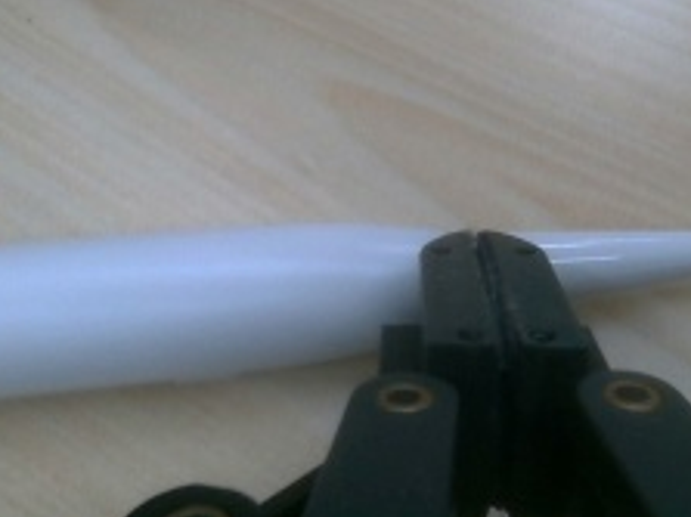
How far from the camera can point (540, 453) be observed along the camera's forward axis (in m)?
0.074

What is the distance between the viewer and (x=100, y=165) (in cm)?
14.7

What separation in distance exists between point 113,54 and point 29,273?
0.062m

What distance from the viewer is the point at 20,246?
129mm

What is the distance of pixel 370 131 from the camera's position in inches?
5.79

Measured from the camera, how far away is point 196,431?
12.3 cm

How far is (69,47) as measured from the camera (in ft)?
0.528

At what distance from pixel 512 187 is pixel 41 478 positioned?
0.103 m

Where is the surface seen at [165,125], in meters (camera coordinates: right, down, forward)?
(-0.039, -0.029, 0.151)

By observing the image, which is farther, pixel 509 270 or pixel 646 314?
pixel 646 314

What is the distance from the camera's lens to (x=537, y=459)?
0.244ft

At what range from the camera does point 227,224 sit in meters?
0.140

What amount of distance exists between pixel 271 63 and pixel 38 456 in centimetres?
9.3

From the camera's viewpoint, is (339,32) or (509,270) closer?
(509,270)

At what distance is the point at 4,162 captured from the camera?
14.9cm

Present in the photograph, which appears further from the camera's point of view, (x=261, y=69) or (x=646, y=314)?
(x=261, y=69)

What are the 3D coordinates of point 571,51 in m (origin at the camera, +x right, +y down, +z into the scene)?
(0.054, -0.049, 0.153)

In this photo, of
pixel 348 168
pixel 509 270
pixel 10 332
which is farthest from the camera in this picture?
pixel 348 168

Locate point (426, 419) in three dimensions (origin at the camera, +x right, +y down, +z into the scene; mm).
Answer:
(8, 16, 66)

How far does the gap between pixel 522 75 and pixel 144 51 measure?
0.087 meters

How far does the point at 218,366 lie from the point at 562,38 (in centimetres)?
10.8

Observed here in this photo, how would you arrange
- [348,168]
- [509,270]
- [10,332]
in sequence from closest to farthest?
[509,270]
[10,332]
[348,168]

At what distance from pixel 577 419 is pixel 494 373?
0.011 m
